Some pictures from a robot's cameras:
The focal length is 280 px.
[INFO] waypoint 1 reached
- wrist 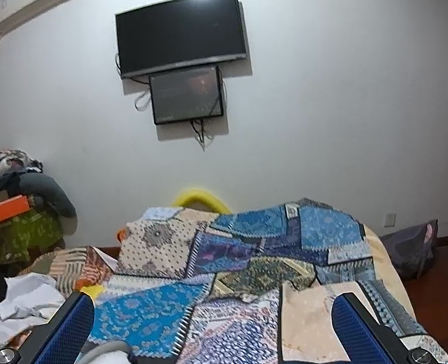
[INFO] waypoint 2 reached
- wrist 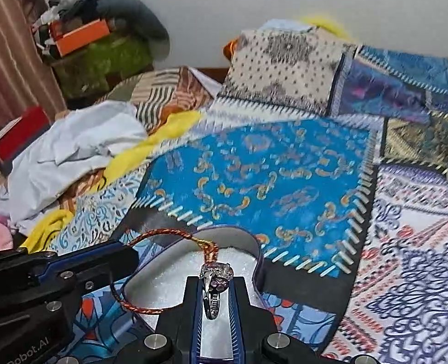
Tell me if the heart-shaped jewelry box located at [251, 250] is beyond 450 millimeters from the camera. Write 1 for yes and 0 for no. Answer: 0
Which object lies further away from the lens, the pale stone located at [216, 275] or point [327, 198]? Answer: point [327, 198]
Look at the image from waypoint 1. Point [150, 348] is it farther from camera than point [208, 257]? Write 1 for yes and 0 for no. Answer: 0
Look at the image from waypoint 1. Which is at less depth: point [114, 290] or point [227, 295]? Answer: point [227, 295]
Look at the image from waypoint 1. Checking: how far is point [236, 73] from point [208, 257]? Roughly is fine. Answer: 1122 millimeters
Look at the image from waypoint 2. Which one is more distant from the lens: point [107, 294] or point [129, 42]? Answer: point [129, 42]
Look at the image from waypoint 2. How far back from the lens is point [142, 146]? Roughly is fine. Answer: 467 millimeters
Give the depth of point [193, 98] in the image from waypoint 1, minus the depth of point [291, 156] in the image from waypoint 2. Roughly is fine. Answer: 1213 millimeters
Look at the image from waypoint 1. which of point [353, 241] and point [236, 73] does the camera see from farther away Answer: point [236, 73]
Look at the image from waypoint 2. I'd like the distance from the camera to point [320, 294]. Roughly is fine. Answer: 185 millimeters
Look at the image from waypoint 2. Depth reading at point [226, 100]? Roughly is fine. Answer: 553 millimeters
